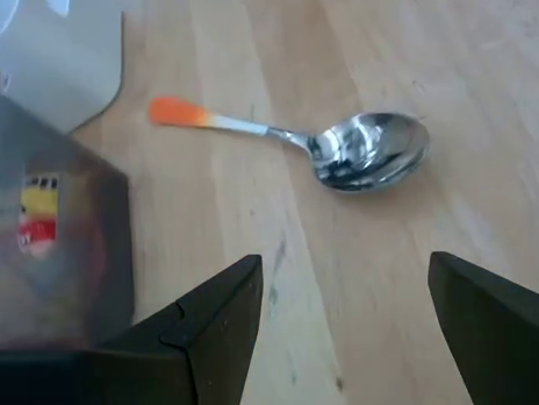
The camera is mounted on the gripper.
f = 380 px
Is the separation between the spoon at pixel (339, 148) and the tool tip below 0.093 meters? yes
